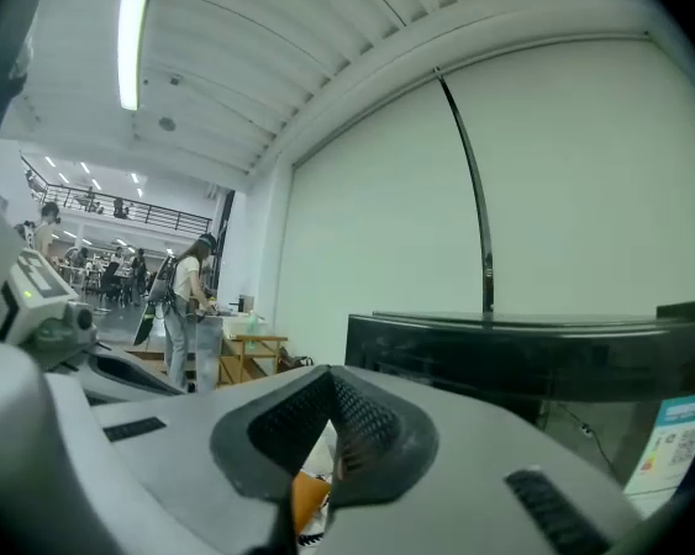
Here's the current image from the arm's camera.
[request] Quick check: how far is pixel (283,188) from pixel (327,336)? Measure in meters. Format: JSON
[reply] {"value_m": 1.60}
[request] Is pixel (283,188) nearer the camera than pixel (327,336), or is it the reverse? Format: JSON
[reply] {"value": "pixel (327,336)"}
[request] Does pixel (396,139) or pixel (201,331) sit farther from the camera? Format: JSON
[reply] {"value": "pixel (201,331)"}
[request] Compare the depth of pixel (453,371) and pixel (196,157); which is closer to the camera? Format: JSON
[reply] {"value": "pixel (453,371)"}
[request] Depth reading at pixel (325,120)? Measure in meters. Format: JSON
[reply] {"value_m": 1.34}
